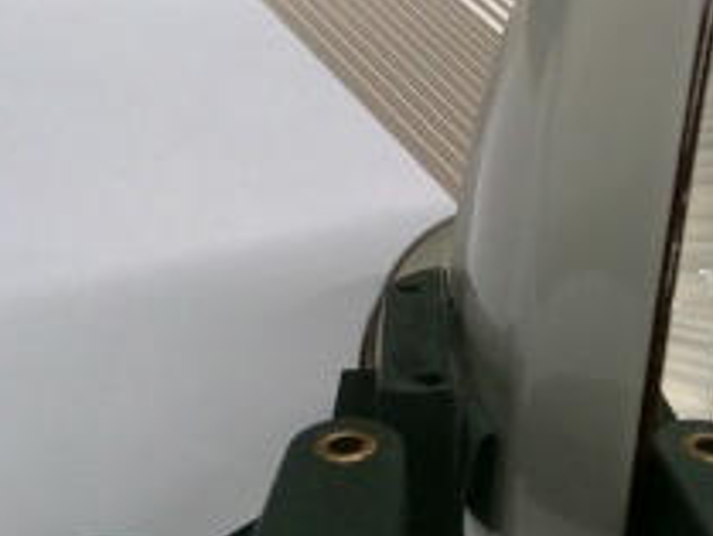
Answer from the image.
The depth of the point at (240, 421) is 20 centimeters.
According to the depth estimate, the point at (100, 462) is 18 centimeters from the camera.
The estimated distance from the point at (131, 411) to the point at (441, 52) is 28 centimeters.
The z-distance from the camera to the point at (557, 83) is 7 centimeters.
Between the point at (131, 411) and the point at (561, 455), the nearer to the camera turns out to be the point at (561, 455).
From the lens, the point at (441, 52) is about 41 centimeters away.
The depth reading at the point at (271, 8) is 38 centimeters.
